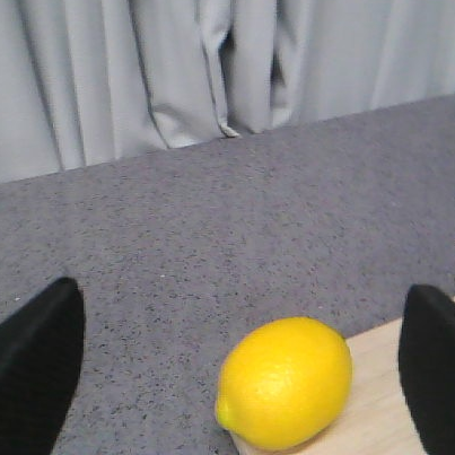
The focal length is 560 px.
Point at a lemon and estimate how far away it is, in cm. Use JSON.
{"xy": [285, 381], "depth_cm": 30.4}
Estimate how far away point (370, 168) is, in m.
0.631
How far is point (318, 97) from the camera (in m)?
0.745
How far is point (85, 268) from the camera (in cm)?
48.4
